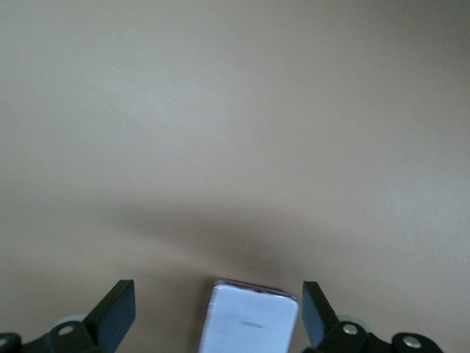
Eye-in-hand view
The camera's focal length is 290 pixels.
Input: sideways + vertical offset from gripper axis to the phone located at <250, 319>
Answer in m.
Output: Shift 0.021 m right and 0.059 m down.
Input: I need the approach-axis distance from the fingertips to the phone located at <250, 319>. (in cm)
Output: 6.5 cm more.
